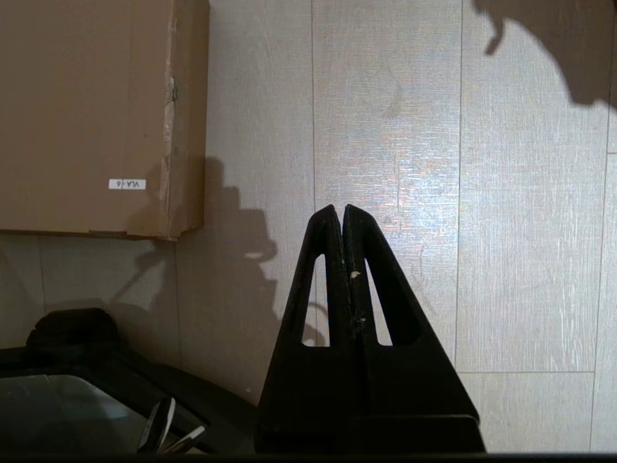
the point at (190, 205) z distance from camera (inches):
19.9
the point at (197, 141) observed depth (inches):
20.1
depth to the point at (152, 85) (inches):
16.9
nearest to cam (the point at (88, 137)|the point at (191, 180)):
point at (88, 137)
